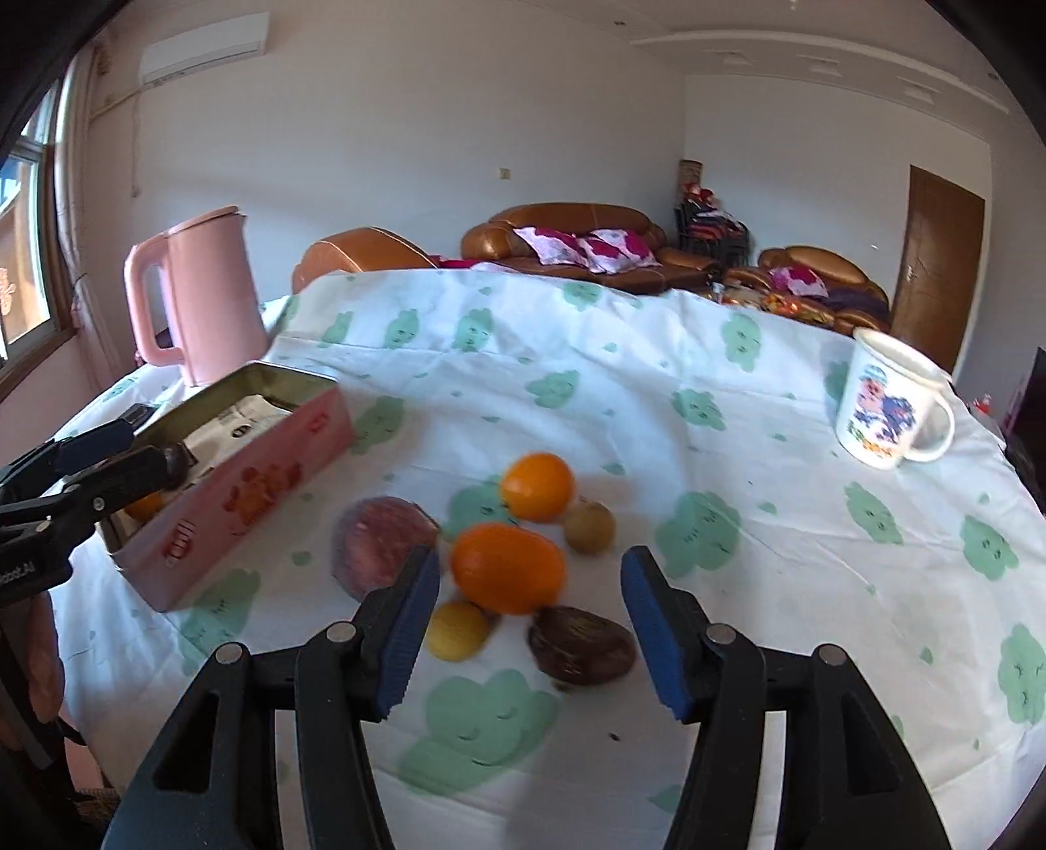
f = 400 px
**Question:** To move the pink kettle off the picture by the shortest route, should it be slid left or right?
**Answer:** left

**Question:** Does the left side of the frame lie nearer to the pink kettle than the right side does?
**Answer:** yes

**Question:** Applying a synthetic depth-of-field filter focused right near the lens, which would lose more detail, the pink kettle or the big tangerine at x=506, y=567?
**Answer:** the pink kettle

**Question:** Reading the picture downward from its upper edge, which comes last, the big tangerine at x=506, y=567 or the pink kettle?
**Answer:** the big tangerine

